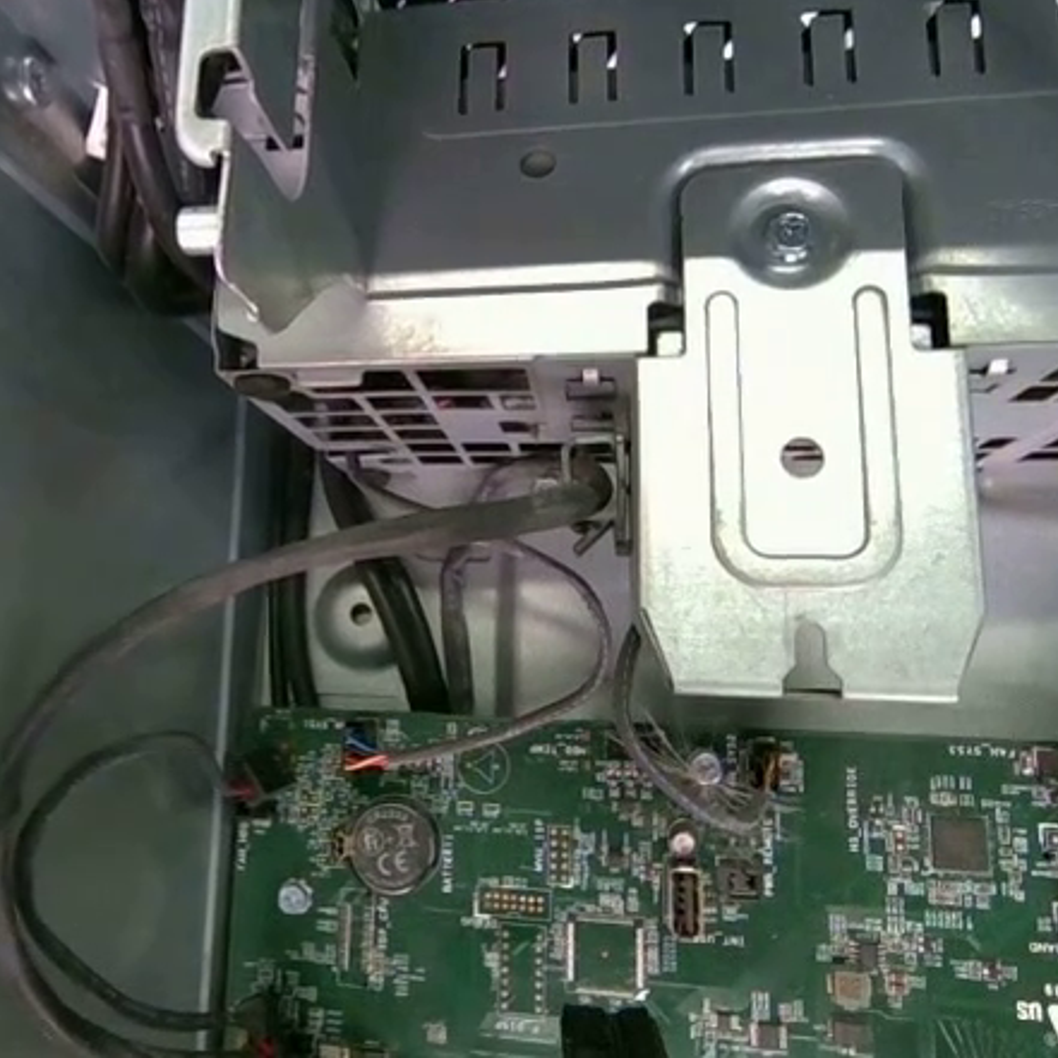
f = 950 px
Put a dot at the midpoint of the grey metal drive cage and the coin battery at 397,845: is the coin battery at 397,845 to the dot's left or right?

Left.

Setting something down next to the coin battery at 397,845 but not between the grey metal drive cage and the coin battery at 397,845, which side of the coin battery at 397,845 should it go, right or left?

Left.

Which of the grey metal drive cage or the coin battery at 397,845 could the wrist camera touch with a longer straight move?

The coin battery.

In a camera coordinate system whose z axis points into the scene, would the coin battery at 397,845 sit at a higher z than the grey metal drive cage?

Yes.

